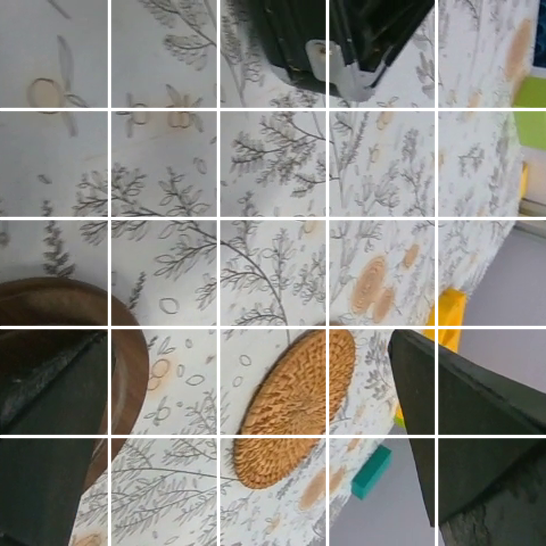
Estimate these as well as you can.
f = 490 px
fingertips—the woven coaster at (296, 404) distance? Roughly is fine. 14 cm
